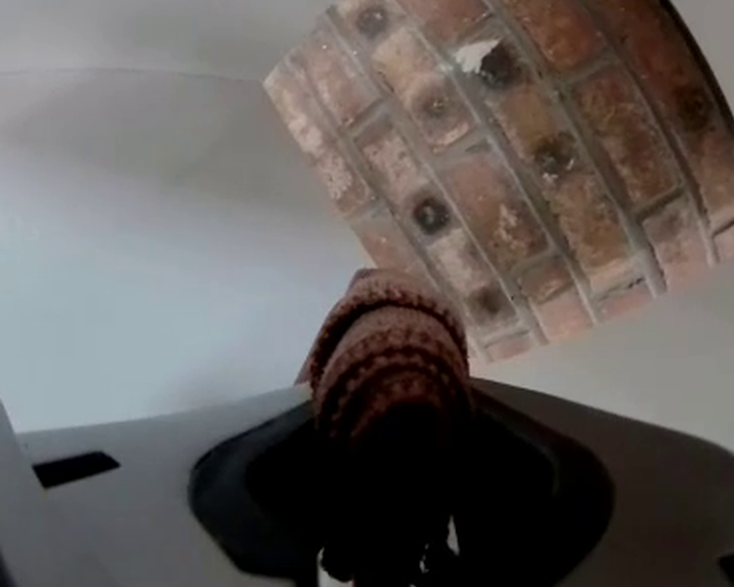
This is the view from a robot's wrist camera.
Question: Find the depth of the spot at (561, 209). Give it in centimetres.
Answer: About 20.4 centimetres

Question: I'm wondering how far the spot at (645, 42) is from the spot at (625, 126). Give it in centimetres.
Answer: About 6.8 centimetres

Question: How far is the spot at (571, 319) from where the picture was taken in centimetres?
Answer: About 24.3 centimetres

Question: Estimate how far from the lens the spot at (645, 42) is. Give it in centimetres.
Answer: About 11.2 centimetres

